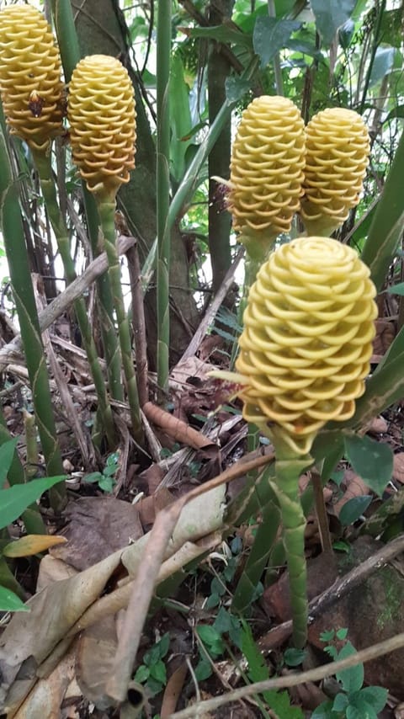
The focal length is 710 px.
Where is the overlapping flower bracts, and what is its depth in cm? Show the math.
Location: (306, 338)
Opposite edges: (289, 446), (325, 239)
Apparent size = sqrt((325 - 289)^2 + (446 - 239)^2) = 210 px
Actual size ≈ 21.0 cm
Depth = focal length * actual size / apparent size = 710 * 21.0 / 210 = 71.0 cm
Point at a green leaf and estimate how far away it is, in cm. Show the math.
Location: (370, 460)
Opposite edges: (352, 434), (386, 484)
Apparent size = sqrt((386 - 352)^2 + (484 - 434)^2) = 60 px
Actual size ≈ 6.8 cm
Depth = focal length * actual size / apparent size = 710 * 6.8 / 60 = 80.5 cm
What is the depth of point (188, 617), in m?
1.153
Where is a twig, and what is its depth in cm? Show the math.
Location: (152, 573)
Opposite edges: (105, 689), (238, 462)
Apparent size = sqrt((238 - 105)^2 + (689 - 462)^2) = 263 px
Actual size ≈ 23.6 cm
Depth = focal length * actual size / apparent size = 710 * 23.6 / 263 = 63.7 cm
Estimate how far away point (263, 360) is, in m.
0.720
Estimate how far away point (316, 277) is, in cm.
68.5
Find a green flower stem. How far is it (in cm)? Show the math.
Location: (79, 301)
Opposite edges: (39, 152), (114, 445)
Apparent size = sqrt((114 - 39)^2 + (445 - 152)^2) = 302 px
Actual size ≈ 58.2 cm
Depth = focal length * actual size / apparent size = 710 * 58.2 / 302 = 136.8 cm
